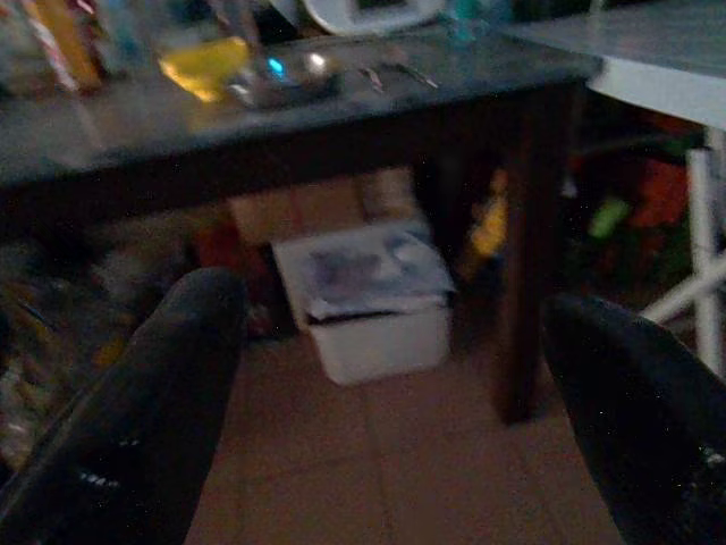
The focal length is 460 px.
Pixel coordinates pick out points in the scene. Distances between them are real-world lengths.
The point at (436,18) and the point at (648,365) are 34.6 in apart.
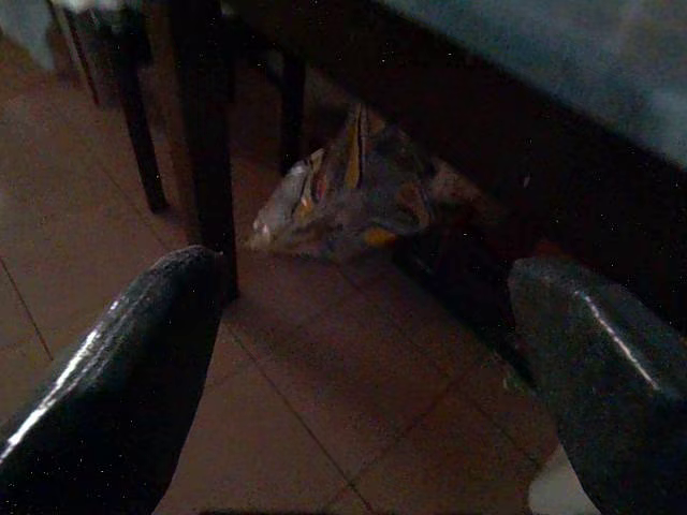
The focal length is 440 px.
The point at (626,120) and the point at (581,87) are 0.8 in apart.
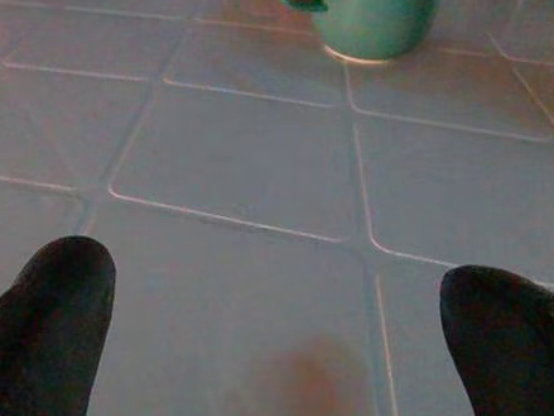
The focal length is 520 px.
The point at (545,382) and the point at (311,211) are 5.1 in apart.
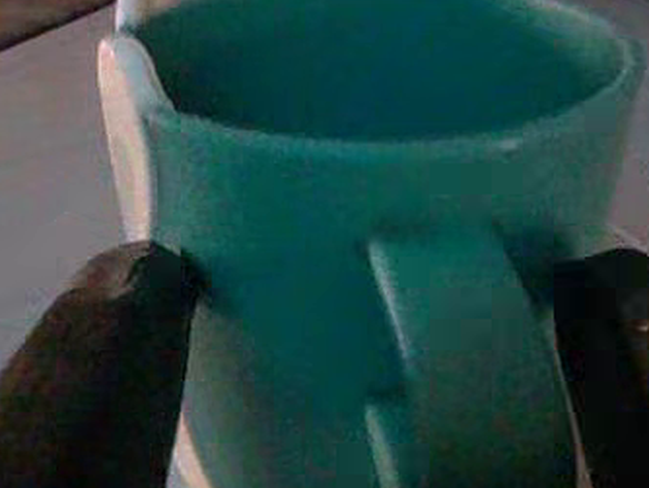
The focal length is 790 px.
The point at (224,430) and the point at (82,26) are 16.2 in apart.
